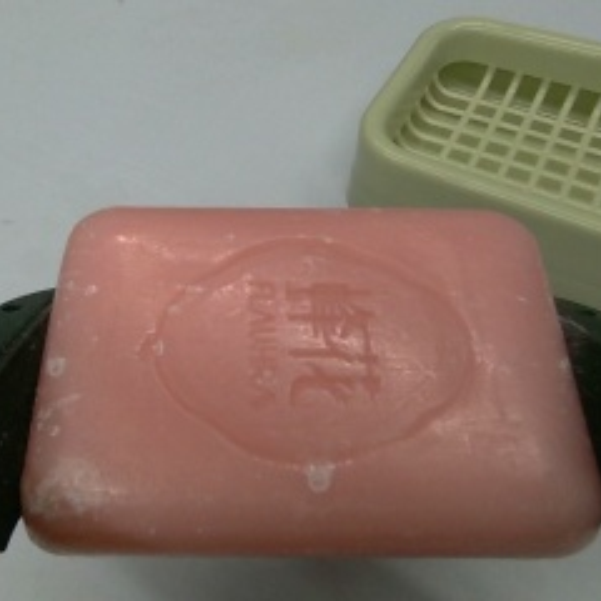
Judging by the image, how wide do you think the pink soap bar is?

4.7 cm

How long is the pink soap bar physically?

7.1 cm

